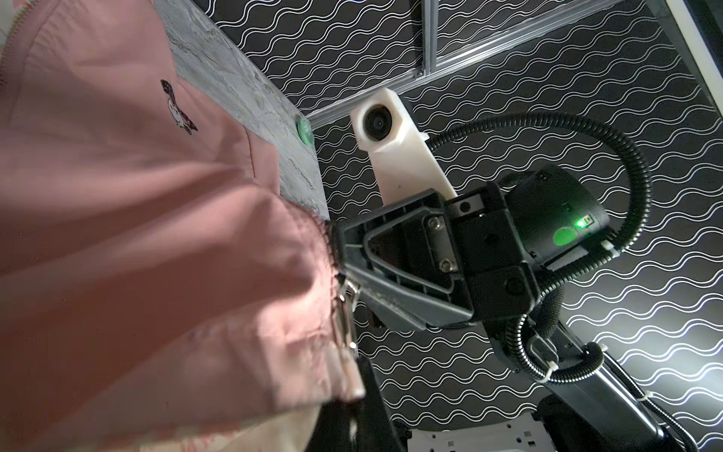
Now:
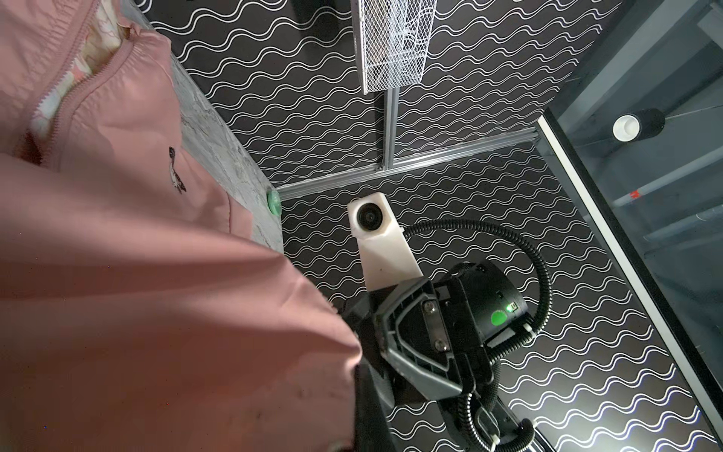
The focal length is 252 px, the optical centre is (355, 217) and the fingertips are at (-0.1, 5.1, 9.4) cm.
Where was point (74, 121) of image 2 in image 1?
[29, 66]
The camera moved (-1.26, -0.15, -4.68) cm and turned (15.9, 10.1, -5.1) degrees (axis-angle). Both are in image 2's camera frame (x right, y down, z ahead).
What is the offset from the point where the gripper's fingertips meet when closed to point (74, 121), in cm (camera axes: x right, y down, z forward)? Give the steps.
Same point in image 1: (29, 66)
Lens distortion: small
With the camera's turn undone = (29, 66) rotated by (-15.9, -10.1, 5.1) degrees = (-39, 91)
Disparity in x = -39 - 74 = -113 px
Pixels from centre = -39 - 355 = -394 px
Depth = (focal length · move right - pixels from centre · move ahead) / disparity = (252 · (-1.26) - (-394) · (-4.68)) / (-113) = (-317.52 - 1843.92) / (-113) = -2161.44 / (-113) = 19.1 cm
Right of the camera ≈ -21.5 cm
Down from the camera ≈ -6.8 cm
From the fingertips = (right, down, depth) - fingertips = (-21.5, -6.8, 19.1) - (-0.1, 5.1, 9.4) = (-21.4, -11.9, 9.7) cm
Between the fingers? no
